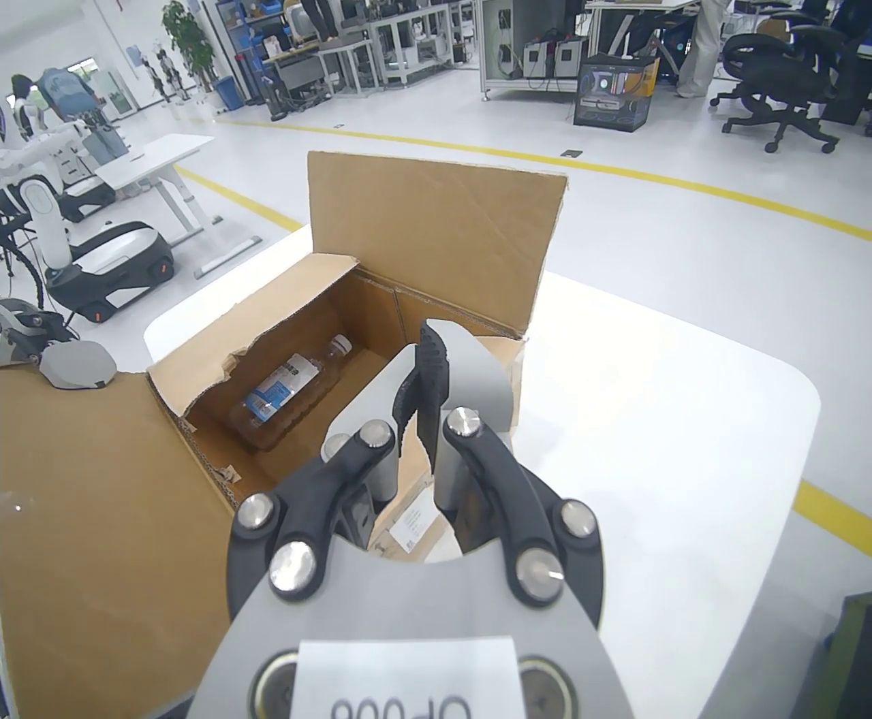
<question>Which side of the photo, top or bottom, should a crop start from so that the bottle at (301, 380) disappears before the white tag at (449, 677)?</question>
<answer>top</answer>
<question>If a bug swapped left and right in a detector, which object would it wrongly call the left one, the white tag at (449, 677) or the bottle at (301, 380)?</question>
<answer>the white tag</answer>
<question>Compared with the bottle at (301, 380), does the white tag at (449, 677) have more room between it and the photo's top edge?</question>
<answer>yes</answer>
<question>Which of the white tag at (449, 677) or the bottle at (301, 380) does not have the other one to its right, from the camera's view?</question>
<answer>the white tag</answer>
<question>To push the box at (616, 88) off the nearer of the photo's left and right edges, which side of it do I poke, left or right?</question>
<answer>left</answer>
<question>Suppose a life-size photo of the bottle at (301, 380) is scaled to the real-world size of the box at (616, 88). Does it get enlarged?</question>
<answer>yes</answer>
